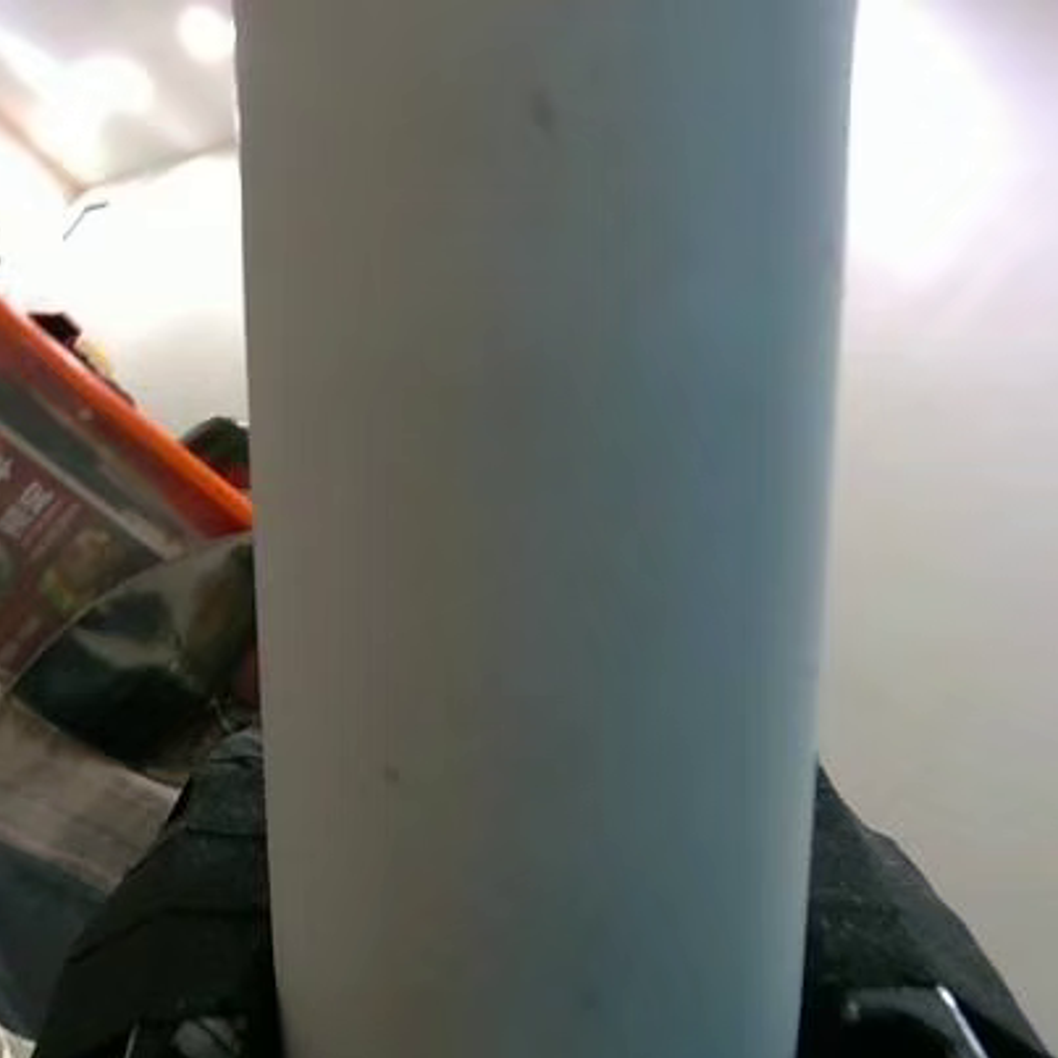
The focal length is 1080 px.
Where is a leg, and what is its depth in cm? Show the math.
Location: (544, 605)
Edge pixels: (263, 630), (820, 630)
Apparent size = 820 − 263 = 557 px
True size ≈ 3.1 cm
Distance from the camera = focal length × true size / apparent size = 1080 × 3.1 / 557 = 6.0 cm
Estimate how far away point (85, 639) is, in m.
1.02
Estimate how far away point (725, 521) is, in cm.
5.7
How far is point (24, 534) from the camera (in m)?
1.00
